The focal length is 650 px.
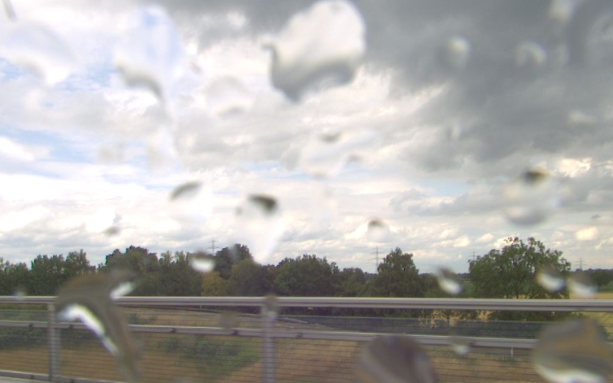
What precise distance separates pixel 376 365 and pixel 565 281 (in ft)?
85.1

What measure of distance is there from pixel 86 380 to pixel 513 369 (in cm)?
6675

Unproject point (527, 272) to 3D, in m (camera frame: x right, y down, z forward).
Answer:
(26.62, 9.54, 79.20)

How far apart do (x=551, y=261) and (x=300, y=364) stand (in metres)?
33.6

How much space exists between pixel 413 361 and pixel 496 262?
20.4m

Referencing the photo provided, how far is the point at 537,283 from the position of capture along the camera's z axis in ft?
252

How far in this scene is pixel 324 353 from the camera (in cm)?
7226

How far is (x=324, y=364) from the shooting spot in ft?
225

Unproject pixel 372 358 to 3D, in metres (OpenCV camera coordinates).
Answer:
(7.40, 17.86, 70.92)

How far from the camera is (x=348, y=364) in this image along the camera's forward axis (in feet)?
225

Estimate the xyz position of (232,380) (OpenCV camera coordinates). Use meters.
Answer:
(-7.31, 17.88, 62.10)

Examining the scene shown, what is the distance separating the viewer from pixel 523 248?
3195 inches

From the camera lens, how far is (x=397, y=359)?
69700mm

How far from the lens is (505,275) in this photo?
7936 centimetres

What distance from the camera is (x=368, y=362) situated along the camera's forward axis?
227ft

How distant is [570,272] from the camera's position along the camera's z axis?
78.2 metres
